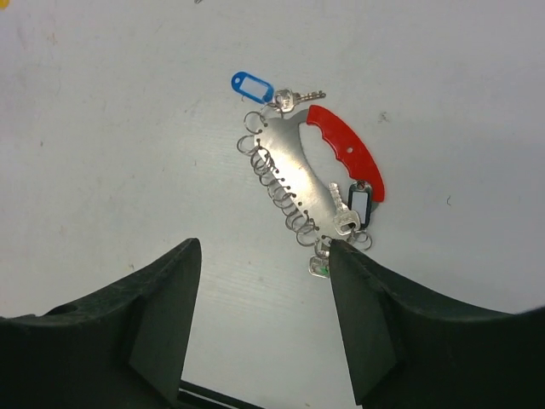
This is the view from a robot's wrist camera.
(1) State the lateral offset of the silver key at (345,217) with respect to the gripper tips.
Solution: 76 mm to the right.
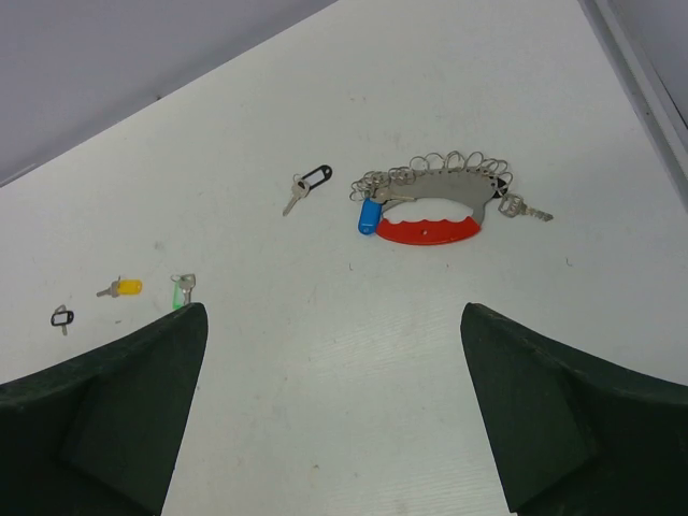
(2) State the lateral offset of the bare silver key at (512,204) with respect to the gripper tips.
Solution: 181 mm to the right.
